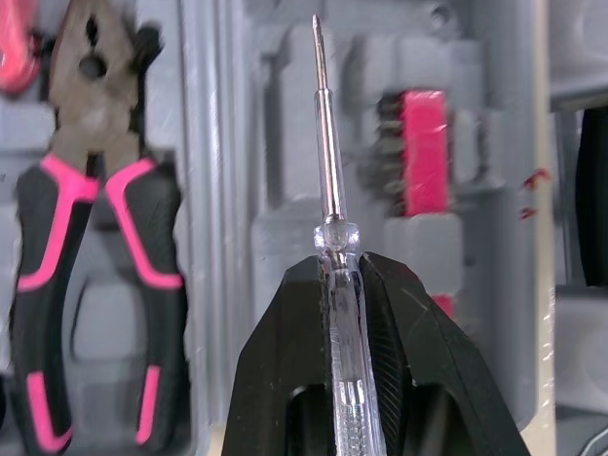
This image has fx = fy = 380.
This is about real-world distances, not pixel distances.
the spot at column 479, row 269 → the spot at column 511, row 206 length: 1.1 in.
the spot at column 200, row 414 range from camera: 5.1 in.
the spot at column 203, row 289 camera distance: 5.0 in.
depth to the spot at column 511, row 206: 5.8 in.
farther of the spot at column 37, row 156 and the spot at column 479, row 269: The spot at column 479, row 269.
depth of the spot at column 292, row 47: 5.3 in.
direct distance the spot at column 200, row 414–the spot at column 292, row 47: 5.2 in.
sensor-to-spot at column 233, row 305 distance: 5.2 in.
